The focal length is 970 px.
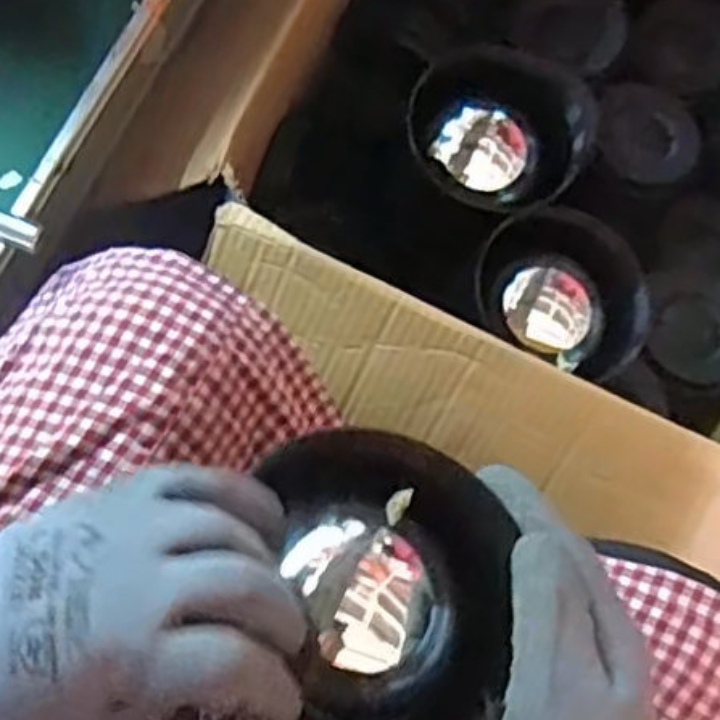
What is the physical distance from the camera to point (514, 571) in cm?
37.7

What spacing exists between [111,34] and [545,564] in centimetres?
47.4

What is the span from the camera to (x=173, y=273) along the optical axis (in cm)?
53.0

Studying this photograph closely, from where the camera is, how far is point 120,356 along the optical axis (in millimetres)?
490

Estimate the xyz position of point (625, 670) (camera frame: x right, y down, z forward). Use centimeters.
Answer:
(9.3, 11.3, 35.8)

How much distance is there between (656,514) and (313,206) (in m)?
0.364

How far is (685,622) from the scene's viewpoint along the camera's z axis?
0.492 metres

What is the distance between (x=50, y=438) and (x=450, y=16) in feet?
1.990

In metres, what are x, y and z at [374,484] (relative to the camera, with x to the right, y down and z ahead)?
(0.004, 0.054, 0.420)

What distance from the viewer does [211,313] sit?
0.523 meters

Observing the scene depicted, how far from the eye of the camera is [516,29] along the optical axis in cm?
96.7

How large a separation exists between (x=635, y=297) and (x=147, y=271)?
0.370 m

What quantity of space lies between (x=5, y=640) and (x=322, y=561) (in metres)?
0.152

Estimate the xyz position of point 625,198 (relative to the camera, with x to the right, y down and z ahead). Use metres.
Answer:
(0.230, -0.140, 0.919)

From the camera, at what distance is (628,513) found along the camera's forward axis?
2.195ft

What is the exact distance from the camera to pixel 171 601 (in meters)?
0.297

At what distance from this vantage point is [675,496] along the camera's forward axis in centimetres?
66.4
